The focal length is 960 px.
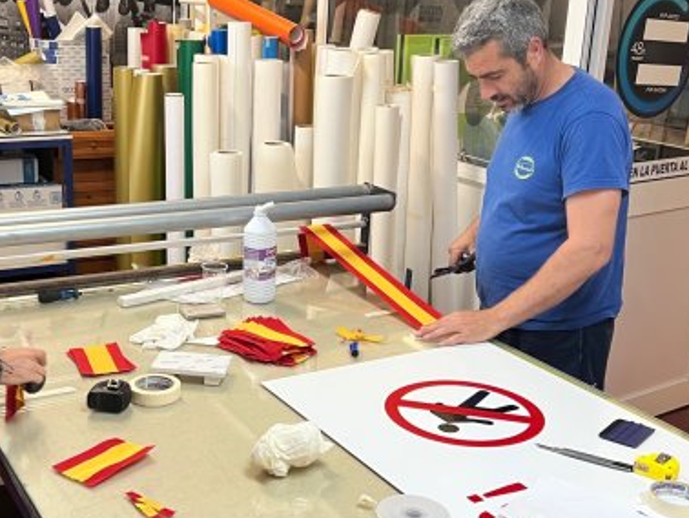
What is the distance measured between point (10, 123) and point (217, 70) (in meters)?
1.50

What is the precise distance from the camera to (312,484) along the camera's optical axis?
4.89 ft

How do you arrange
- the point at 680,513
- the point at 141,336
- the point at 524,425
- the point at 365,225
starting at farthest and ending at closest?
the point at 365,225 > the point at 141,336 > the point at 524,425 > the point at 680,513

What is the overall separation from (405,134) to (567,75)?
3.05ft

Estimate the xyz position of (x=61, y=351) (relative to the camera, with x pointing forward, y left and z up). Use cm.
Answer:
(198, 60, -19)

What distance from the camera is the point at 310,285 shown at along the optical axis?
8.22 feet

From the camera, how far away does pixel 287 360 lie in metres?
1.97

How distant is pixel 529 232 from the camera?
2304 millimetres

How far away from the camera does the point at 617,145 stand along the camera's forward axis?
2.16m

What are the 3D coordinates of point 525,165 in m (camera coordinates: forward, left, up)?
(2.28, -0.42, 0.22)

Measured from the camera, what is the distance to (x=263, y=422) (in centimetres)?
170

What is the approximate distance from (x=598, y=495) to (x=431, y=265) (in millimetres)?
1691

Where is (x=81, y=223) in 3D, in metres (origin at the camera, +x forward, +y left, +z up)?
(2.22, 0.62, 0.08)

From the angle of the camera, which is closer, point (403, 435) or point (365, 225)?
point (403, 435)

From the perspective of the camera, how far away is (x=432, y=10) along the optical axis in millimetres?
3817

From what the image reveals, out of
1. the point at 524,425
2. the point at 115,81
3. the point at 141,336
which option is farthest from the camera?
the point at 115,81

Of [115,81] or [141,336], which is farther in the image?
[115,81]

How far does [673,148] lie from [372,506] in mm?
2607

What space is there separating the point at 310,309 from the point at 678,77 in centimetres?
202

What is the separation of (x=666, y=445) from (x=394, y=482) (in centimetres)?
50

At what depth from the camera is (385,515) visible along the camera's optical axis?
49.0 inches

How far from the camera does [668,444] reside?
1677mm

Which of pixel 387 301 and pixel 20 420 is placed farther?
pixel 387 301
